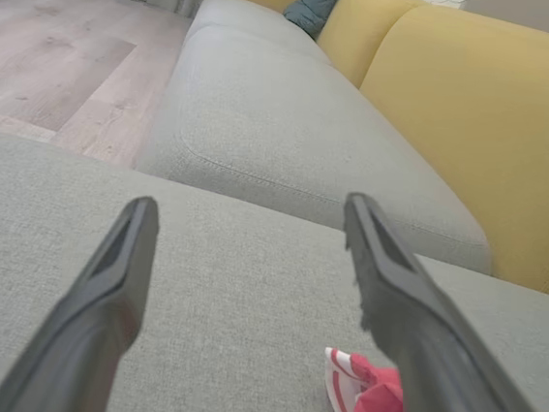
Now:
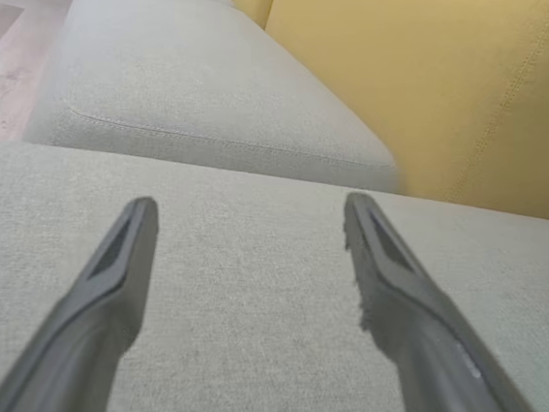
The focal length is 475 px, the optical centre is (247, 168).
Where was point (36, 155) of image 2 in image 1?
[168, 190]
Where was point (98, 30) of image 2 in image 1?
[213, 78]
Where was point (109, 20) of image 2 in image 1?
[223, 70]
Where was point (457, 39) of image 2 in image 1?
out of view
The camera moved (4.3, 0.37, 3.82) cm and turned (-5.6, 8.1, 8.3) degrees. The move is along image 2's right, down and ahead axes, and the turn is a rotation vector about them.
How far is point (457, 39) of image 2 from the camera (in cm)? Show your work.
In image 1: out of view, so can't triangulate
Depth by eye ≈ 76.0 cm
